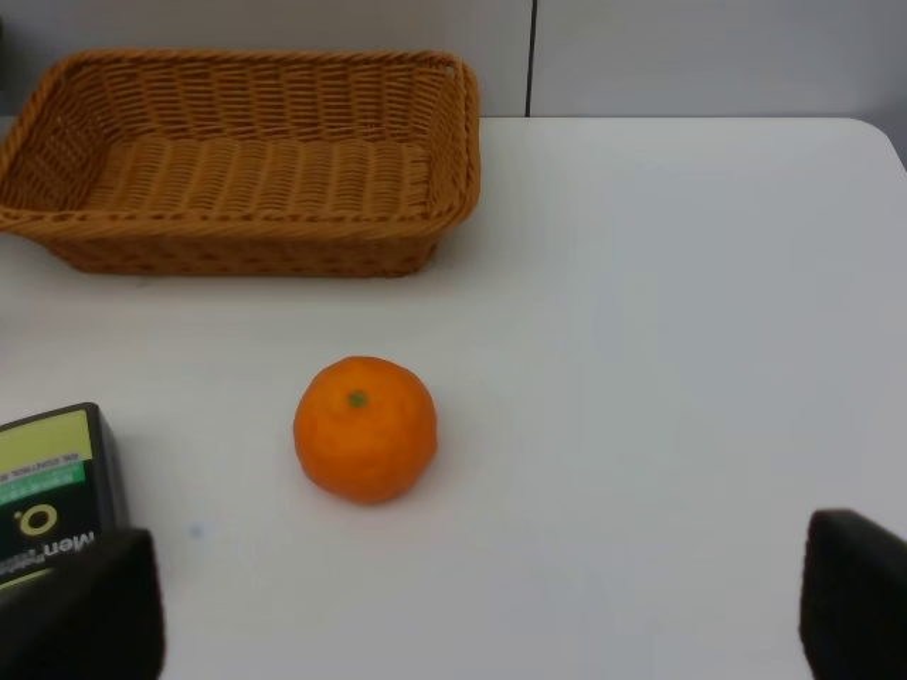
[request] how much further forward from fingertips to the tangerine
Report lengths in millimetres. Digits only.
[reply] 258
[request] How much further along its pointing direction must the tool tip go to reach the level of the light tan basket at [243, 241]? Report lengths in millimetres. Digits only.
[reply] 396
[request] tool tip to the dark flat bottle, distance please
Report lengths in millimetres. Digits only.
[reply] 345
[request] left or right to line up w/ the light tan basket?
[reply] left
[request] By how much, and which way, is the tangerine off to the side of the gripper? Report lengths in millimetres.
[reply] left 45
